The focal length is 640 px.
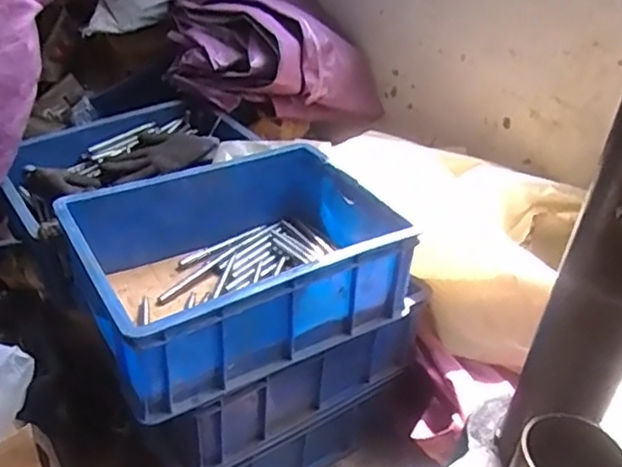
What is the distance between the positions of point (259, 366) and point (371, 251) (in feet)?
0.649

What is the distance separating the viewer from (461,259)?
40.92 inches

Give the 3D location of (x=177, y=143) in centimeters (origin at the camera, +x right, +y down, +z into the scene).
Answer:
(-22.8, -15.4, 108.3)

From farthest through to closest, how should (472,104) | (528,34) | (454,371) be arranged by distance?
(472,104) → (528,34) → (454,371)

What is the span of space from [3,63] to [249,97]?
463mm

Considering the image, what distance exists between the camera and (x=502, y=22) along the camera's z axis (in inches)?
43.25

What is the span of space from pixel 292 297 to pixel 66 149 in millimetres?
578

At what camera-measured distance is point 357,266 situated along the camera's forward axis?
2.563ft

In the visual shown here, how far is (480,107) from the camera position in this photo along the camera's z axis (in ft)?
3.894

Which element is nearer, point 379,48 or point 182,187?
point 182,187

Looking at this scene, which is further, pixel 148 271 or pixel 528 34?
pixel 528 34

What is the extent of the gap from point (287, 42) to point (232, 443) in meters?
0.653

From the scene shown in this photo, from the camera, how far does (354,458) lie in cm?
100.8

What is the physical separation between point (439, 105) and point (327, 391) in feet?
2.097

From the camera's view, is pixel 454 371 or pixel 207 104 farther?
pixel 207 104

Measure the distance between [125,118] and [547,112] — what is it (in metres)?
0.731

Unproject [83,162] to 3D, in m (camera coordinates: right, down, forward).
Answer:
(-0.391, -0.121, 1.080)

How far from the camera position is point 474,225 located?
3.329 ft

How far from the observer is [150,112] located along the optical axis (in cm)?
116.9

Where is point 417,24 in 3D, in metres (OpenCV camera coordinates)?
(0.204, -0.403, 1.236)

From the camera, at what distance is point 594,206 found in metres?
0.403

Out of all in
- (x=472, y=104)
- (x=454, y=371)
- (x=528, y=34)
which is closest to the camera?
(x=454, y=371)

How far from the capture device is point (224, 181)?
3.079 feet
